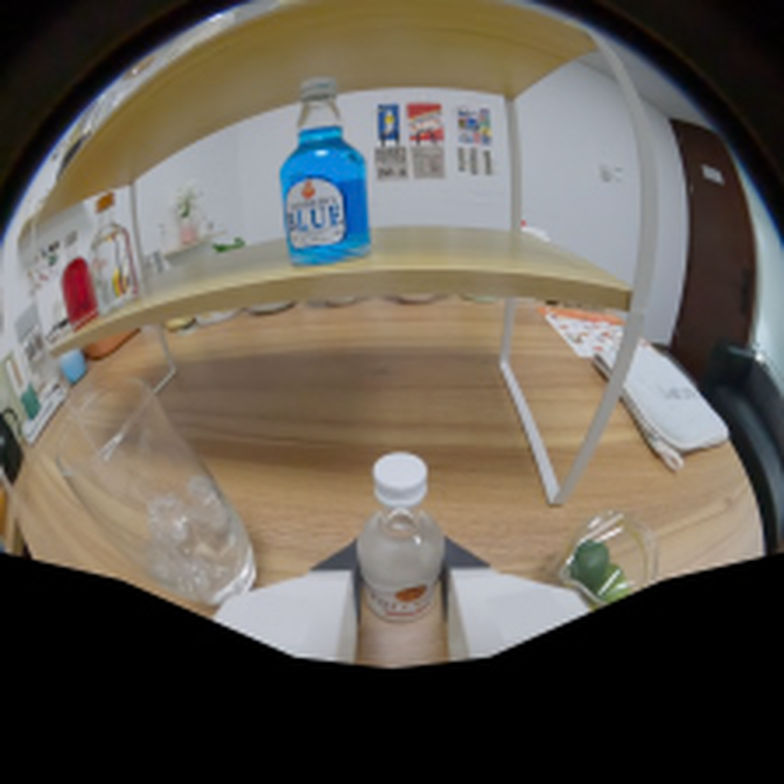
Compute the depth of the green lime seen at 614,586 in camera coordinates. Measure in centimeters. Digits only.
9.6

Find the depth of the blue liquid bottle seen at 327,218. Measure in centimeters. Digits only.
10.8

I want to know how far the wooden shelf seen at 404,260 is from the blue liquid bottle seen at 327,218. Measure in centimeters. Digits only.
3.7

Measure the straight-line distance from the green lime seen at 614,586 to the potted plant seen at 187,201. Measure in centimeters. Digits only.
167.4

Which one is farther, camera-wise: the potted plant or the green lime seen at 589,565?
potted plant

